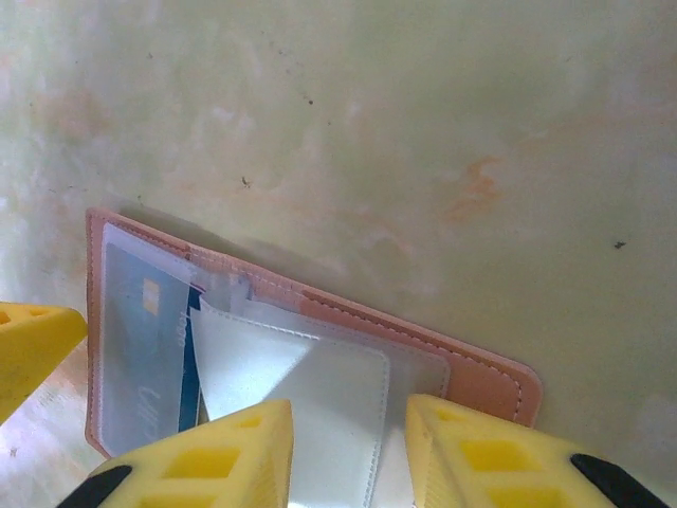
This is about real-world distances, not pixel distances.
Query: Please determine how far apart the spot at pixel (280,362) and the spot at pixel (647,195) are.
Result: 0.088 m.
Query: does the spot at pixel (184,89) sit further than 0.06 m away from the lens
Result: Yep.
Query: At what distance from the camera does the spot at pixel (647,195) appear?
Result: 0.069 m.
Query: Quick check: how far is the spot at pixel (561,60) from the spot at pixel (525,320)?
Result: 0.049 m.
